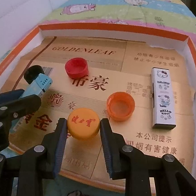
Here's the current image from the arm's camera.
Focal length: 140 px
To fit around the orange cap at 121,106, the fingers should spread 29 millimetres.
The range from the camera to the round yellow-orange plastic bottle cap at 83,123 is 115 millimetres.
The depth of the orange cap at 121,106 is 143 millimetres.
